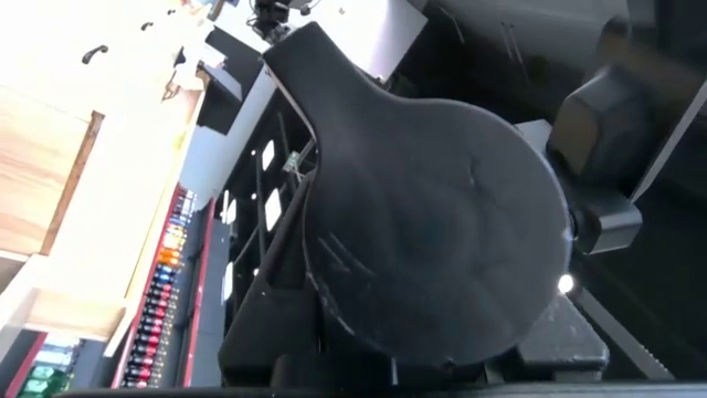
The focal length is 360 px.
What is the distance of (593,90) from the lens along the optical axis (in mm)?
185

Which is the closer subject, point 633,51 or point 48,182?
point 633,51

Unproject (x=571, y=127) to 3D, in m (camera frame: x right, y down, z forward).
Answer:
(0.119, -0.037, 0.194)

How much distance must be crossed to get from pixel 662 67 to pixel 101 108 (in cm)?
69.6

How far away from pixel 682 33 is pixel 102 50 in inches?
36.20

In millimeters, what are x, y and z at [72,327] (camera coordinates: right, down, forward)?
(-629, 298, 804)

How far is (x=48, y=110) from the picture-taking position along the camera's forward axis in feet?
1.845

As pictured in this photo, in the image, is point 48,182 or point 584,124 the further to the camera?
point 48,182

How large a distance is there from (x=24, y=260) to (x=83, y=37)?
458 mm

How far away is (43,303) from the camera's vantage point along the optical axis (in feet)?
2.456

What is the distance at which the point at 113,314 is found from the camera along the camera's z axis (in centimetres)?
81.3

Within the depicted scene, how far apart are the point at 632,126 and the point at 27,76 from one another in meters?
0.736

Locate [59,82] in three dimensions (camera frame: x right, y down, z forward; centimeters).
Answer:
(-46.0, -17.7, 56.3)

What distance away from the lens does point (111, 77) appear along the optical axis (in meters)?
0.683

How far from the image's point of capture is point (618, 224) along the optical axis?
17.5 centimetres

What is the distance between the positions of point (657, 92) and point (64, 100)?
0.720m

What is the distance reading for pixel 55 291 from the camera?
744mm

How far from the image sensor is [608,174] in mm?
187

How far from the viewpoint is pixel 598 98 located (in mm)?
180

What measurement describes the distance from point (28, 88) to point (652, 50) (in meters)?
0.740
